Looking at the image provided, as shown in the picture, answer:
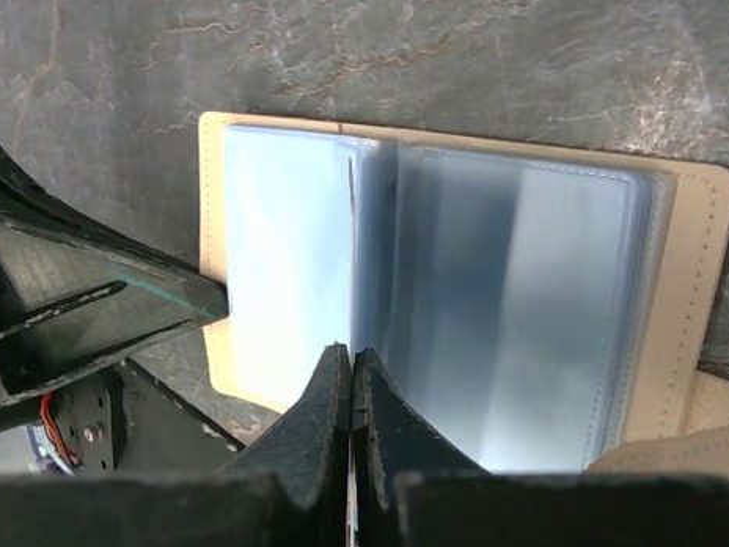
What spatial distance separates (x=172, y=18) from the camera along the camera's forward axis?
0.234m

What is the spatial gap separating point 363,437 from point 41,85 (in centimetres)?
31.5

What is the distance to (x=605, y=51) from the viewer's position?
13.0 centimetres

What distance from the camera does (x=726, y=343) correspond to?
124 millimetres

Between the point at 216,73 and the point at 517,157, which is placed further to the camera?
the point at 216,73

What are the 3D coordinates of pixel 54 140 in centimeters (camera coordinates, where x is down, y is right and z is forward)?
(-7.1, -16.6, 32.8)

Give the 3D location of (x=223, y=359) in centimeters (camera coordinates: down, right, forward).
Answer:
(3.2, -5.3, 23.1)

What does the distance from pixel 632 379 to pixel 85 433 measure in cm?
30.8

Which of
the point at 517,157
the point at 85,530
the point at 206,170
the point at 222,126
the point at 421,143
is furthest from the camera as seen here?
the point at 206,170

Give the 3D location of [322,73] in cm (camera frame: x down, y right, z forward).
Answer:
(-6.0, -1.3, 18.6)

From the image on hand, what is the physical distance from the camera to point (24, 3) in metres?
0.322

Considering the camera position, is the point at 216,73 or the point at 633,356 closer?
the point at 633,356

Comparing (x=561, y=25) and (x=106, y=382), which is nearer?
(x=561, y=25)

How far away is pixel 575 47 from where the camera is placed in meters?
0.134

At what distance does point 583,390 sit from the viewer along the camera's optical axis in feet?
0.461

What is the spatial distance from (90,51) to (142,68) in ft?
0.155

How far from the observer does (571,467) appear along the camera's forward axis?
0.147 metres

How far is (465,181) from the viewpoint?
15.1cm

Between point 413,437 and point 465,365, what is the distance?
7.4 cm

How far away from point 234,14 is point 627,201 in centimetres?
14.7

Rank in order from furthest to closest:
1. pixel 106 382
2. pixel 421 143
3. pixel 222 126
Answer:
pixel 106 382, pixel 222 126, pixel 421 143

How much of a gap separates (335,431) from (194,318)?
134 mm

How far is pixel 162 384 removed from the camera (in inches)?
11.59
